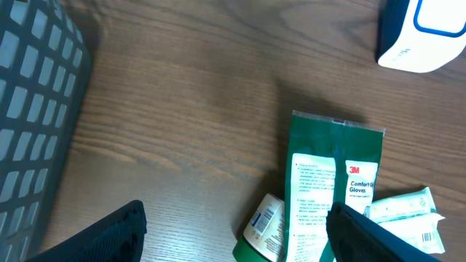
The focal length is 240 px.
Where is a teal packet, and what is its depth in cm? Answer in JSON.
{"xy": [333, 156], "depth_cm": 25.7}
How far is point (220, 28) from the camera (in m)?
0.345
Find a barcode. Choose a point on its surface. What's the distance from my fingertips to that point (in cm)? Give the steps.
Where the fingertips would meet: at (232, 215), depth ≈ 9.5 cm
Barcode: at (266, 217), depth ≈ 26.1 cm
Ahead = object depth - fingertip depth = 26.1 - 9.5 = 16.6 cm
Right of the fingertips ≈ 3.6 cm
Down from the fingertips ≈ 6.2 cm
Straight-line distance = √(ahead² + right² + down²) = √(16.6² + 3.6² + 6.2²) = 18.1 cm
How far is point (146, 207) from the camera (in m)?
0.305
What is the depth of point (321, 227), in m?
0.242
